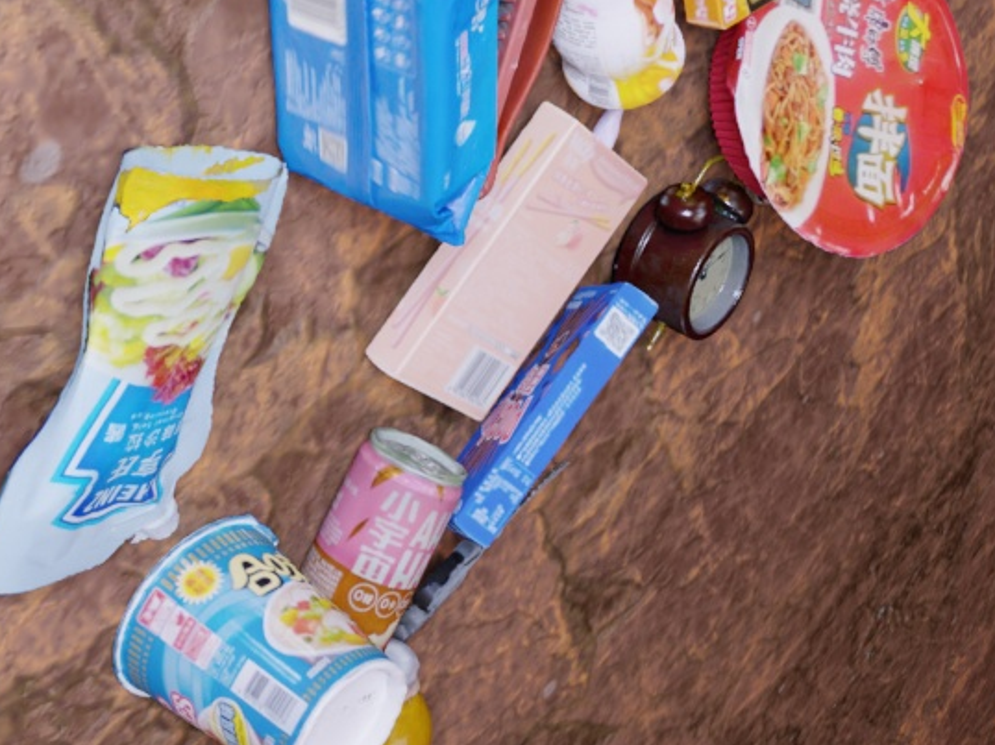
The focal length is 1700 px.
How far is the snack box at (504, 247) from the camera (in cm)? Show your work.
Opposite edges: (611, 123), (420, 393)
Actual size across the line of sight ≈ 17.0 cm
Size in pixels = √((611 − 420)² + (393 − 123)²) = 331 px
Distance = focal length × actual size ÷ size in pixels = 1700 × 17.0 ÷ 331 = 87.3 cm
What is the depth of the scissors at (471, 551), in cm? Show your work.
Opposite edges: (558, 460), (395, 641)
Actual size across the line of sight ≈ 14.0 cm
Size in pixels = √((558 − 395)² + (641 − 460)²) = 244 px
Distance = focal length × actual size ÷ size in pixels = 1700 × 14.0 ÷ 244 = 97.5 cm
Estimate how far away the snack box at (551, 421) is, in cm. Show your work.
Opposite edges: (629, 284), (454, 531)
Actual size across the line of sight ≈ 16.6 cm
Size in pixels = √((629 − 454)² + (531 − 284)²) = 303 px
Distance = focal length × actual size ÷ size in pixels = 1700 × 16.6 ÷ 303 = 93.1 cm
